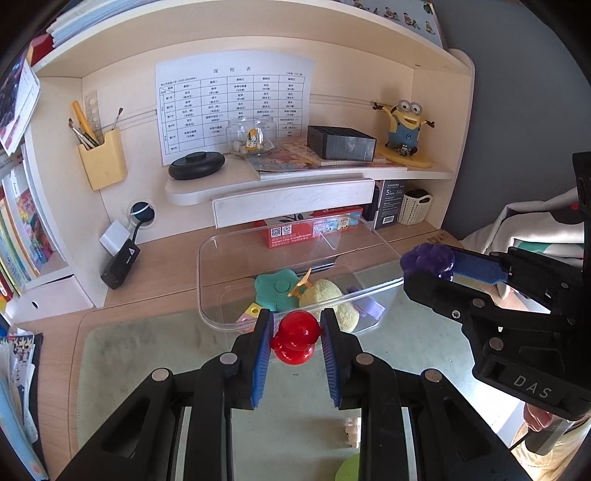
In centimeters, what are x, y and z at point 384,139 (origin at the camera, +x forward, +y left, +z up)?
(49.1, -22.3, 29.7)

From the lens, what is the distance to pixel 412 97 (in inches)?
16.96

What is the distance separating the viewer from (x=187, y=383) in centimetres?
6.7

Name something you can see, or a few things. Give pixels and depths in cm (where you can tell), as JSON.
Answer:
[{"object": "glass jar", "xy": [252, 136]}, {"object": "black box", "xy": [341, 142], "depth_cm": 30.4}, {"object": "black round disc", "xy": [196, 165], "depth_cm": 28.1}, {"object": "timetable sheet", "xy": [236, 107], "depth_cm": 34.7}, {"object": "yellow pen holder", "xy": [103, 159]}]

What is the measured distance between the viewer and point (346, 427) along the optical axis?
17.8cm

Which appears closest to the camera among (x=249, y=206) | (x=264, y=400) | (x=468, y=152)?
(x=264, y=400)

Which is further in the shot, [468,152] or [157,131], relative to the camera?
[468,152]

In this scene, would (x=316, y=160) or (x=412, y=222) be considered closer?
(x=316, y=160)

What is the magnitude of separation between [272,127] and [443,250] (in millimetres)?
337

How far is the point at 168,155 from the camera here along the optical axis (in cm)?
34.8

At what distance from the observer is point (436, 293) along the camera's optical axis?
4.13 inches

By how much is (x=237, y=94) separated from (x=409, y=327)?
482mm

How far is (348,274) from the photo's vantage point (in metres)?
0.372

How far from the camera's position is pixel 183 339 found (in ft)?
0.870

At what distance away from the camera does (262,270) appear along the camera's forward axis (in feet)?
1.241

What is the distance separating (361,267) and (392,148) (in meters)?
0.290

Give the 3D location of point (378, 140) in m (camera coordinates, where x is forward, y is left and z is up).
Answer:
(0.489, -0.205, 0.291)

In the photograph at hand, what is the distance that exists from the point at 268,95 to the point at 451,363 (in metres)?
0.537
